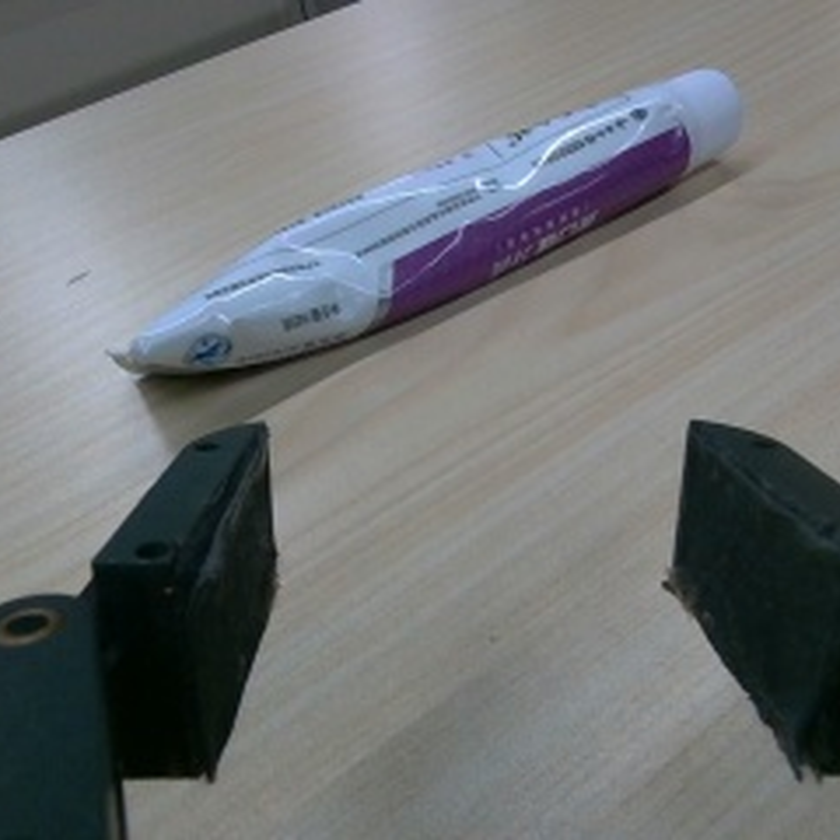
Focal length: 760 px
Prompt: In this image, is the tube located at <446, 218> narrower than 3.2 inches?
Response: yes

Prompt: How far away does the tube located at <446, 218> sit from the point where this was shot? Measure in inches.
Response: Somewhere near 8.1 inches.

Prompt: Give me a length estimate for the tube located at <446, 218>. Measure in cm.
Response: Somewhere around 19.1 centimeters.

